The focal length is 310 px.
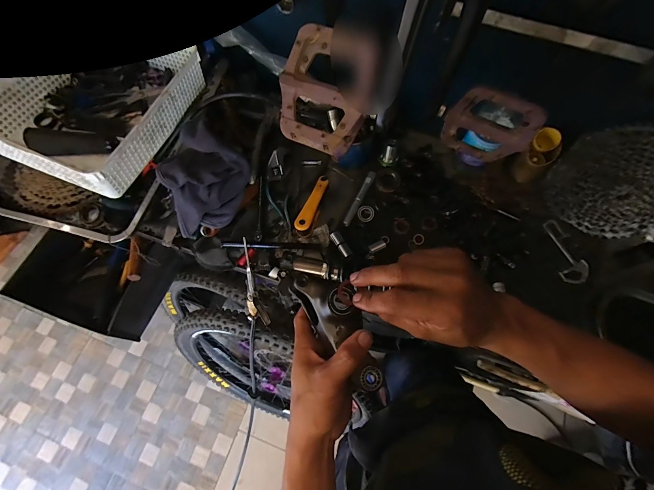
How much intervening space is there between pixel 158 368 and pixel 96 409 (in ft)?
0.939

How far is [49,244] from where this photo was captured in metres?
0.846

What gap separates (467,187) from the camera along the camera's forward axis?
0.625 metres

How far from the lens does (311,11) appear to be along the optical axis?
1.696ft

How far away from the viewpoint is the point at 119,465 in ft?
3.910

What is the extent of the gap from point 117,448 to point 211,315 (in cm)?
92.7

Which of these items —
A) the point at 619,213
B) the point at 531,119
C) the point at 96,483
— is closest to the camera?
the point at 531,119

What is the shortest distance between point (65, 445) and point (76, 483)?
15.6 centimetres

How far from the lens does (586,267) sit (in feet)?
1.845

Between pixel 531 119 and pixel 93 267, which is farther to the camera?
pixel 93 267

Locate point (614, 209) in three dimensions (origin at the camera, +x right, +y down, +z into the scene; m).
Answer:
(0.497, -0.061, 0.528)

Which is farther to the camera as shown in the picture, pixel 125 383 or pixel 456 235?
pixel 125 383

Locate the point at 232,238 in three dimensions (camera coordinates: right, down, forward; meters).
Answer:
(-0.175, -0.012, 0.565)

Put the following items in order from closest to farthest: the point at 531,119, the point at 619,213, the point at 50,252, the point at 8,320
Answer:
the point at 531,119, the point at 619,213, the point at 50,252, the point at 8,320

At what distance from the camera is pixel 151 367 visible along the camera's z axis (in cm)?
131.8

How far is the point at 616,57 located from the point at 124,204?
2.681ft

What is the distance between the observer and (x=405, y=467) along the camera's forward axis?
0.336m

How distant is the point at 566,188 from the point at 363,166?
1.245ft

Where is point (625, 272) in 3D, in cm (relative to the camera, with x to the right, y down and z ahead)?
(54.6, 5.0, 55.8)

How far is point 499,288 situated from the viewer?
535mm

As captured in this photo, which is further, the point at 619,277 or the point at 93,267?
the point at 93,267

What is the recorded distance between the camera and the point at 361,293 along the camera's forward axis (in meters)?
0.292

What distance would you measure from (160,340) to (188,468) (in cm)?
51.7
